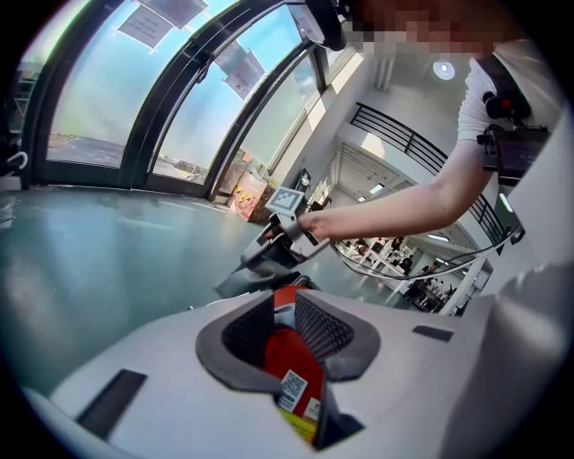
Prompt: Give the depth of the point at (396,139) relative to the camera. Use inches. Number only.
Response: 92.5

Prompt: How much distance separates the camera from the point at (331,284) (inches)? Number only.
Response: 50.2

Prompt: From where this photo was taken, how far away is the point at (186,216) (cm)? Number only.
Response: 88.7

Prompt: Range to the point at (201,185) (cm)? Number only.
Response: 124.9

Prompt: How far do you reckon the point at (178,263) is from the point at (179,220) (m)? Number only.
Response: 0.418

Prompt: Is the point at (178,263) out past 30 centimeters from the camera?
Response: yes

